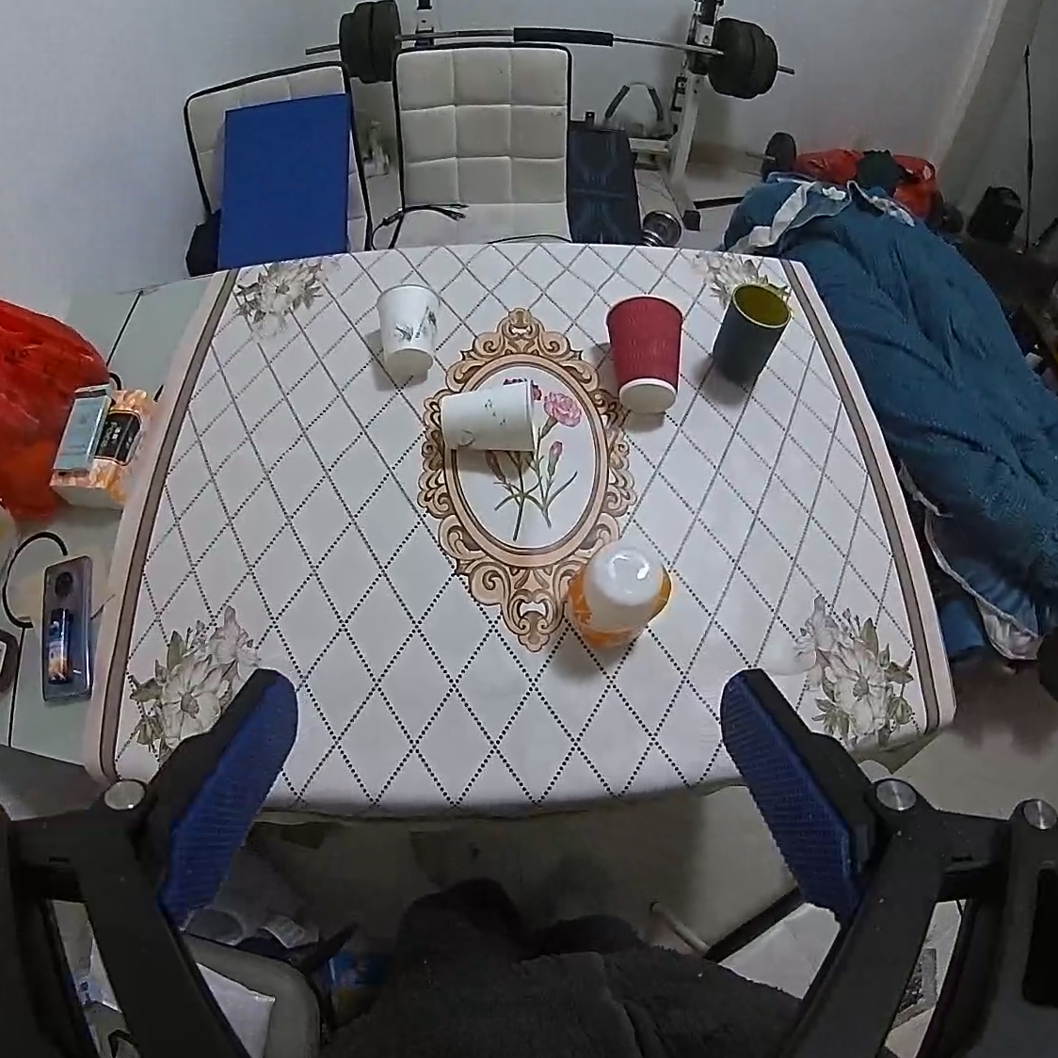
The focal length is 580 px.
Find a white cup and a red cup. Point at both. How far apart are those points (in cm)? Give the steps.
White cup: pixel (405, 327), depth ≈ 58.5 cm
Red cup: pixel (644, 352), depth ≈ 56.2 cm
Difference across the image ≈ 25.0 cm
Depth difference = 58.5 - 56.2 = 2.3 cm
Distance = √(difference across the image² + depth difference²) = √(25.0² + 2.3²) = 25.1 cm
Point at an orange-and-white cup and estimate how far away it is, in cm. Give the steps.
Position in the image: (618, 594)
Edge pixels: (584, 567), (646, 626)
Apparent span = √((646 - 584)² + (626 - 567)²) = 86 px
Real span ≈ 6.7 cm
Depth = focal length × real span / apparent span = 580 × 6.7 / 86 = 45.2 cm
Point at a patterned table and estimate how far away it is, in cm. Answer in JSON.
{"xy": [333, 586], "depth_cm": 51.1}
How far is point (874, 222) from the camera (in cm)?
135.3
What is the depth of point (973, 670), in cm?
114.7
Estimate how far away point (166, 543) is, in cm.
52.6
